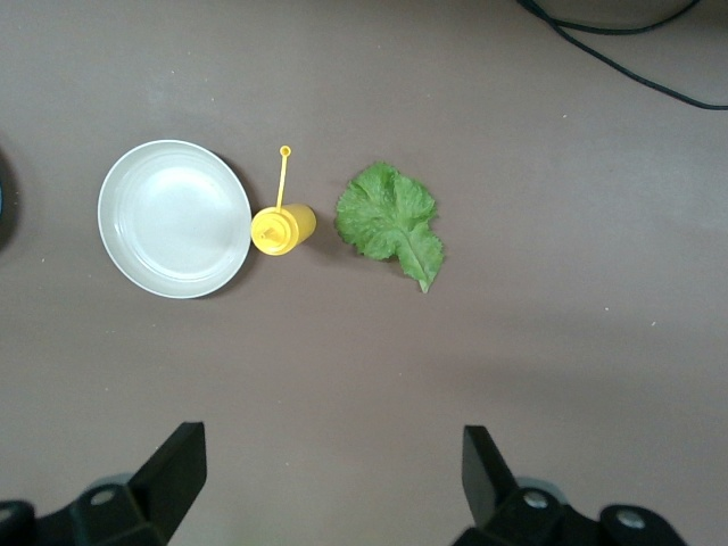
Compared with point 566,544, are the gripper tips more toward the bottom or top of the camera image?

Top.

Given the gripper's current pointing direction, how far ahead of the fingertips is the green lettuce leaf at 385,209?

398 millimeters.

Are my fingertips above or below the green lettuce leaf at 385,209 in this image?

Below.

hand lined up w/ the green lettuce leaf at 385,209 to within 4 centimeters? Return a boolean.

False

